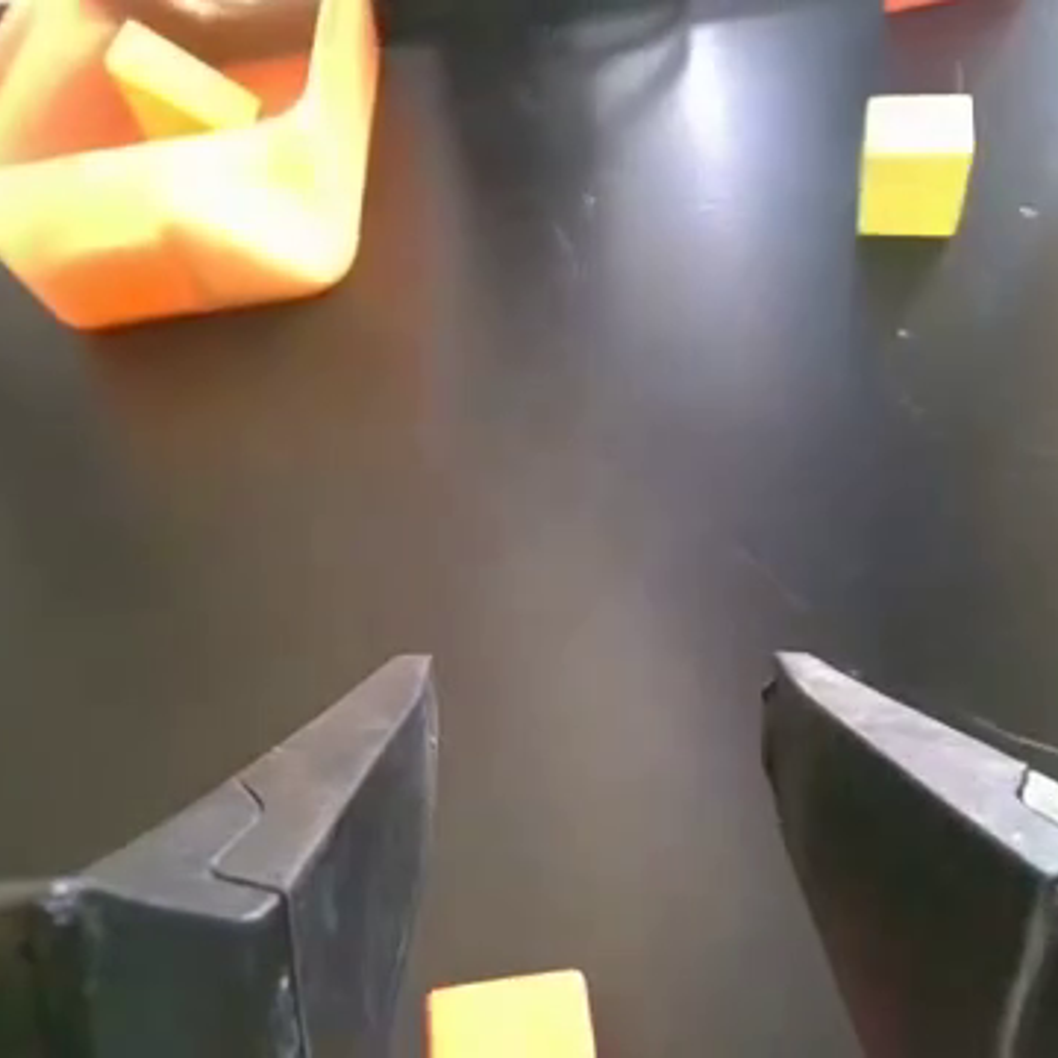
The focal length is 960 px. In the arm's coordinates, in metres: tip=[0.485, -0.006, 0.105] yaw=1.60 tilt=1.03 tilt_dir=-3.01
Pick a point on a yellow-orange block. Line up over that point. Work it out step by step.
Yellow-orange block: pixel (509, 1015)
Where the gripper would land: (659, 946)
Offset right in the picture ≈ -0.027 m
Offset up in the picture ≈ -0.015 m
Picture right, in the arm's axes = (cos(yaw), sin(yaw)) = (cos(1.60), sin(1.60)) = (-0.029, 1.000)
Picture up, in the arm's axes = (-sin(yaw), cos(yaw)) = (-1.000, -0.029)
Move = offset right × picture right + offset up × picture up = -0.027 × (-0.029, 1.000) + (-0.015) × (-1.000, -0.029) = (0.016, -0.027) m
New position = tip + move = (0.485, -0.006) + (0.016, -0.027) = (0.501, -0.033) m
Length of the move = √(0.016² + (-0.027)²) = 0.031 m
Already lined up (within 0.02 m)? 0.031 ≥ 0.02, so no
